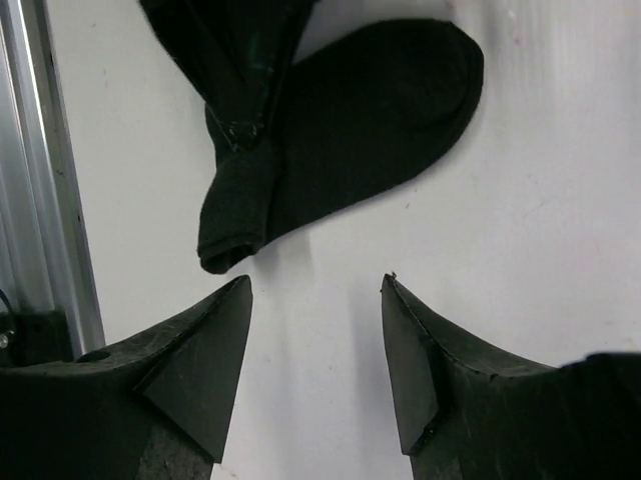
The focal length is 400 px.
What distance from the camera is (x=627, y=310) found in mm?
220

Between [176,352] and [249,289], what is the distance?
70mm

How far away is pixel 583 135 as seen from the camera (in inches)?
8.34

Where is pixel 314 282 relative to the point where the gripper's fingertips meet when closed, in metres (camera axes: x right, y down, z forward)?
(-0.003, 0.009, 0.098)

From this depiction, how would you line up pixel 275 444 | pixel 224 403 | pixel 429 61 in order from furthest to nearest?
pixel 275 444 → pixel 429 61 → pixel 224 403

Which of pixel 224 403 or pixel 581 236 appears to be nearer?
pixel 224 403

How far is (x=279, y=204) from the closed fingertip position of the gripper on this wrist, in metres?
0.096

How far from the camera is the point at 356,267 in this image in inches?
9.51

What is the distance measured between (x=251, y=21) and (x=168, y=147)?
111 millimetres

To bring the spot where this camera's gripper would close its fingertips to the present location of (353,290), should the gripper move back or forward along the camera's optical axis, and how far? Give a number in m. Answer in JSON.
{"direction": "forward", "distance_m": 0.095}

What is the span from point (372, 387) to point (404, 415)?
15.5 centimetres

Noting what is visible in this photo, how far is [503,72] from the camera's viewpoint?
0.703 ft

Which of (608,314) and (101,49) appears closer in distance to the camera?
(608,314)

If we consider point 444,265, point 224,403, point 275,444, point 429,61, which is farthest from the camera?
point 275,444

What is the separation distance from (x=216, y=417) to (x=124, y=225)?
19.8 centimetres

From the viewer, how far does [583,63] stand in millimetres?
207

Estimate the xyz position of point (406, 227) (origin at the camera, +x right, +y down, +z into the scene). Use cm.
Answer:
(4.6, -0.6, 23.4)

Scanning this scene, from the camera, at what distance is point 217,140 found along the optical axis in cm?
22.4

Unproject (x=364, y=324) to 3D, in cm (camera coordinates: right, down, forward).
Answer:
(2.2, 5.4, 24.6)

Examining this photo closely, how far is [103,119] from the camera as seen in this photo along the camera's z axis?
0.256 metres

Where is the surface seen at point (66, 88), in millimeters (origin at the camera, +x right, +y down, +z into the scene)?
(-173, -99, 258)

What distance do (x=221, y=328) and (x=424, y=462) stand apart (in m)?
0.062

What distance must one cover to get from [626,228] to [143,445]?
0.248 metres

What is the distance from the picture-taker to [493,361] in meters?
0.074

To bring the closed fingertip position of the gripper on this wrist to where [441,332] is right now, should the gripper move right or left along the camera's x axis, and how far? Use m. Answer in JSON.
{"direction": "right", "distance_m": 0.032}

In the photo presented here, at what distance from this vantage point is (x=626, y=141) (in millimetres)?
209

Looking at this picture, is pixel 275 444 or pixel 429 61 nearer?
pixel 429 61
